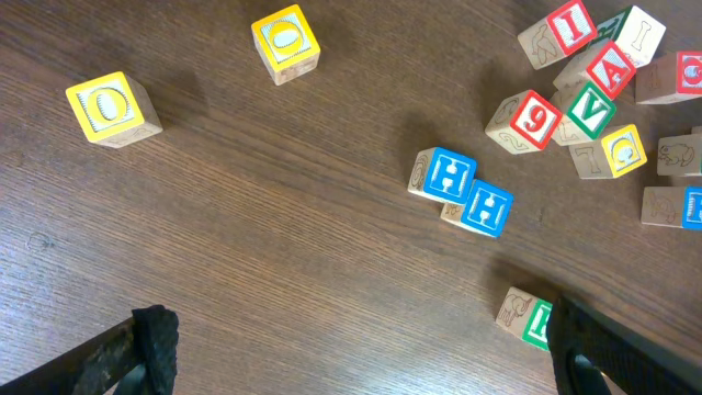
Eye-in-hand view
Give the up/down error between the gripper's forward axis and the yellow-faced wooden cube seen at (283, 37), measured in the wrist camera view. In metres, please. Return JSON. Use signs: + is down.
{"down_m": -0.065}
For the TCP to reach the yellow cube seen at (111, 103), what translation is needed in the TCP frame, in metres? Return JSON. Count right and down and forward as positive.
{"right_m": -0.128, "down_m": -0.034, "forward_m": 0.121}
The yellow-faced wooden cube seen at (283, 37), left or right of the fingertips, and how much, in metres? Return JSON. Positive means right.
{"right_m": -0.038}
